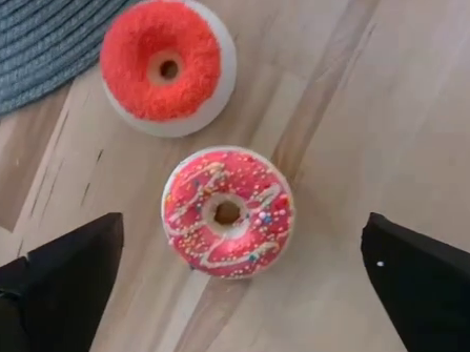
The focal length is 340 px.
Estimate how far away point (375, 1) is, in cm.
13.1
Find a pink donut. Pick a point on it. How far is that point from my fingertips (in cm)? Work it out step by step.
Where the fingertips would meet: pixel (247, 233), depth ≈ 11.0 cm
Pink donut: pixel (228, 210), depth ≈ 13.2 cm
Ahead = object depth − fingertip depth = 13.2 − 11.0 = 2.2 cm
Right of the fingertips ≈ -0.5 cm
Down from the fingertips ≈ -0.5 cm
Straight-line distance = √(ahead² + right² + down²) = √(2.2² + (-0.5)² + (-0.5)²) = 2.3 cm
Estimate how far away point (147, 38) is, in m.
0.119
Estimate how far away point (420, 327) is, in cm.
8.0
